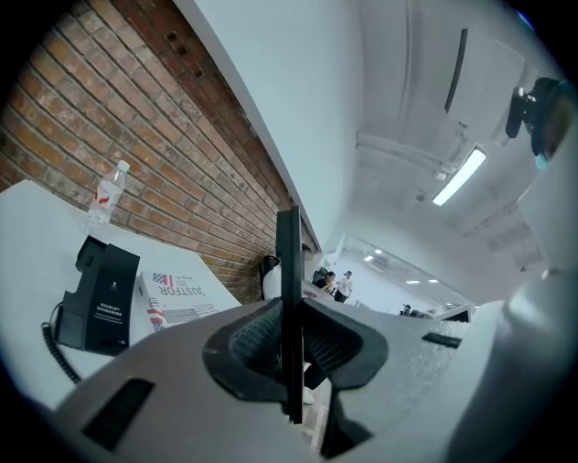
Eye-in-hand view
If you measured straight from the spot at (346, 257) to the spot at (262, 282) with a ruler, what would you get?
approximately 211.8 inches
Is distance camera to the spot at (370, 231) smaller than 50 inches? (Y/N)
N
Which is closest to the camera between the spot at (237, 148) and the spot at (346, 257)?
the spot at (237, 148)
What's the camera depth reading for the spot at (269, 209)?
approximately 41.1 inches
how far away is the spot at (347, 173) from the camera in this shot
approximately 77.2 inches
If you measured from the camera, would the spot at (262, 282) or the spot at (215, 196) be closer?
the spot at (215, 196)
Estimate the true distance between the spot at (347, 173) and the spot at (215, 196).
approximately 78.1 inches
